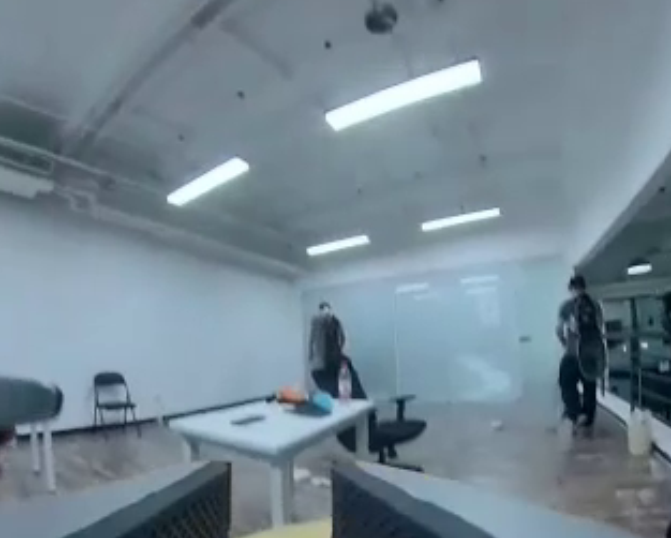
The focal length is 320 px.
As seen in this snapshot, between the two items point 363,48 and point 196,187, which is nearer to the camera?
point 363,48

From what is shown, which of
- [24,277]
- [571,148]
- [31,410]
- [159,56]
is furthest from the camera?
[571,148]

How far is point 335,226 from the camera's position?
6.851 metres

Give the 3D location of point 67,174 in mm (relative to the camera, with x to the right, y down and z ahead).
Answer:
(-3137, -1226, 3072)

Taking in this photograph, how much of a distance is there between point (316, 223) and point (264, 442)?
5.984 metres

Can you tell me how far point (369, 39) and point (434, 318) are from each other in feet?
14.664

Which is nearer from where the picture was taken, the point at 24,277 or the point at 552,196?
the point at 24,277

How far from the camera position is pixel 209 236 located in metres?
5.027

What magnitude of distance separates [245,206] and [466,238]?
159.61 inches

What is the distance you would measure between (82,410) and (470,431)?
4.752 m

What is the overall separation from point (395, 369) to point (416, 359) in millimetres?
445

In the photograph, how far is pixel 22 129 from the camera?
8.224ft

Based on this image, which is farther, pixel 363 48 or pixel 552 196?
pixel 552 196

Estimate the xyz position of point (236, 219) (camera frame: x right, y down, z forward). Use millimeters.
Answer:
(-1604, -835, 5186)

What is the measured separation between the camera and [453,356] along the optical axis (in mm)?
5422

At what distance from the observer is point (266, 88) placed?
318.8 centimetres

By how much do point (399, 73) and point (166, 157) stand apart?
3.137 metres

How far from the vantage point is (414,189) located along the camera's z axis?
5706 mm

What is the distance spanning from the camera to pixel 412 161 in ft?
15.818

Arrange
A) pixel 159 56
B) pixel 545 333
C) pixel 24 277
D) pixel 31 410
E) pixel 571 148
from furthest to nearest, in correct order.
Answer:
pixel 545 333 > pixel 571 148 > pixel 24 277 > pixel 159 56 > pixel 31 410

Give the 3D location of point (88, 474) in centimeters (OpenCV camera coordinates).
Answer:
(-203.8, 172.4, 192.9)

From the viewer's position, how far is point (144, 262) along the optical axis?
14.051ft

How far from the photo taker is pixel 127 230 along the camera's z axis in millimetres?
4125
